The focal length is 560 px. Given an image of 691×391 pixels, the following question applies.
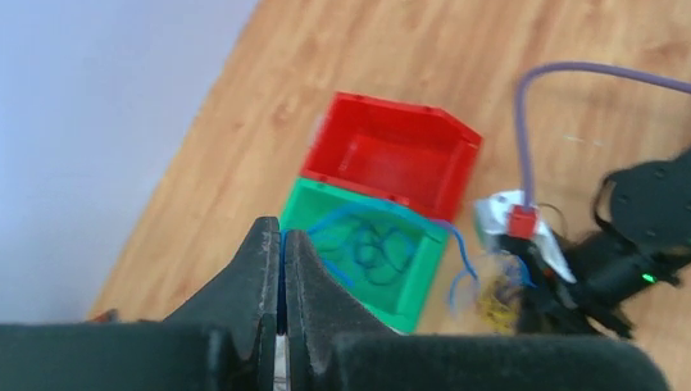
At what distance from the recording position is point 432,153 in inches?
27.94

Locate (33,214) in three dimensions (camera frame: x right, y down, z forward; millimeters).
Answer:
(-398, 25, 668)

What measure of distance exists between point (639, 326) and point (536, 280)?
0.173 m

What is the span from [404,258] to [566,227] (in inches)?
7.02

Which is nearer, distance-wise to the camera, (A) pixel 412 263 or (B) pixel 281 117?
(A) pixel 412 263

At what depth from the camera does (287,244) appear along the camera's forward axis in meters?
0.123

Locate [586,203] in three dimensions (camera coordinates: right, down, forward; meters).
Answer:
(0.259, 0.007, 0.631)

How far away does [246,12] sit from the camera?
0.893m

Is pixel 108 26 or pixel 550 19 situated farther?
pixel 550 19

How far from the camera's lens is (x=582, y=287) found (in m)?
0.450

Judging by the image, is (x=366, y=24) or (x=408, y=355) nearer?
(x=408, y=355)

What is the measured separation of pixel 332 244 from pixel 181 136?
0.323m

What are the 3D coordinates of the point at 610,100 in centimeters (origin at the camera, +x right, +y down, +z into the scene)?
(30.1, -11.0, 66.2)

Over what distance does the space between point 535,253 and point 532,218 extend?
3.6 cm

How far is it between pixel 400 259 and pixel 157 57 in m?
0.440

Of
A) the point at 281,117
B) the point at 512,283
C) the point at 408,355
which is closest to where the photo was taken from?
the point at 408,355

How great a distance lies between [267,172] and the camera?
782mm

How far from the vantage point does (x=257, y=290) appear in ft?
0.309

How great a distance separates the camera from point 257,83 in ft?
2.778

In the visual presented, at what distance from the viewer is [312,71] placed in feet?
2.692

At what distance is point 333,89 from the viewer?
2.610ft

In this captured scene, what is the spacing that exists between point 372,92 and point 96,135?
382mm

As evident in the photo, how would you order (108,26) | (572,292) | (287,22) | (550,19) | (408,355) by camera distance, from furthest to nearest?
(287,22) > (550,19) > (108,26) > (572,292) > (408,355)
